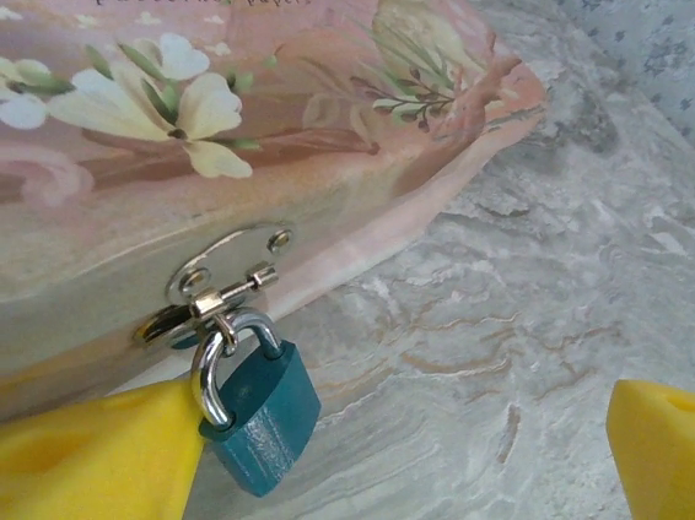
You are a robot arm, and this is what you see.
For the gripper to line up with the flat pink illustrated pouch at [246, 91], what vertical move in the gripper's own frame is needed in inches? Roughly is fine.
up: 2 inches
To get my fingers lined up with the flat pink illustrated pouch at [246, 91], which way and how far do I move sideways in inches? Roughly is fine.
left: 1 inch
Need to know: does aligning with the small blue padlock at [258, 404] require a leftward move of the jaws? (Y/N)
Y
